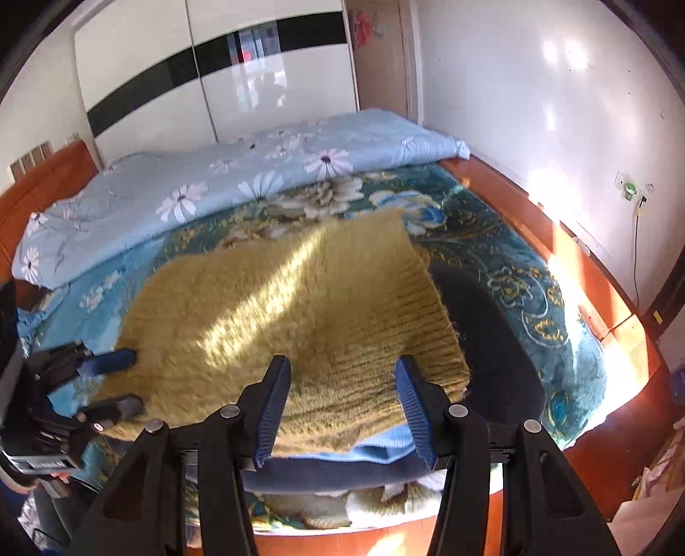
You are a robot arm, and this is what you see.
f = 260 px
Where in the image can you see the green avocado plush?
not in the image

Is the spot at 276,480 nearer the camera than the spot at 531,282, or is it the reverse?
spot at 276,480

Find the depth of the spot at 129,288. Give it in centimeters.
50.3

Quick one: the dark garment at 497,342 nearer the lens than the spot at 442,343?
no

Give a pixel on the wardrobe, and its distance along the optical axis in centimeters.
214,86, 122.4 cm

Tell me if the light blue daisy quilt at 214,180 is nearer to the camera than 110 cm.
yes

